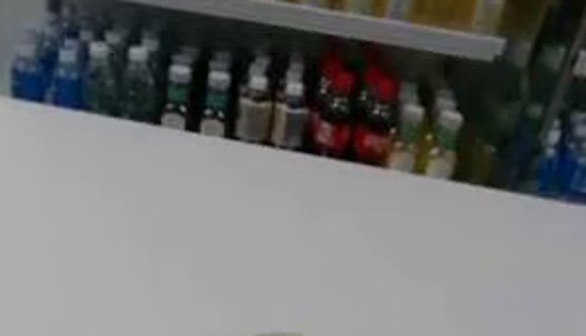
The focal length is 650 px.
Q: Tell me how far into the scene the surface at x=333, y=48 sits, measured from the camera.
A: Its depth is about 53.5 in.
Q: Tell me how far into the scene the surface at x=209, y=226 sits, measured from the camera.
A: Its depth is about 12.1 in.
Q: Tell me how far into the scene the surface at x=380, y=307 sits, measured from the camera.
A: Its depth is about 11.0 in.
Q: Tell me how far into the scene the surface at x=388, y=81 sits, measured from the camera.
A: Its depth is about 48.9 in.
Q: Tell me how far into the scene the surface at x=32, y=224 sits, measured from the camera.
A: Its depth is about 11.0 in.
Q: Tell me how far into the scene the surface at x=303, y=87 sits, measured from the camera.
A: Its depth is about 49.6 in.
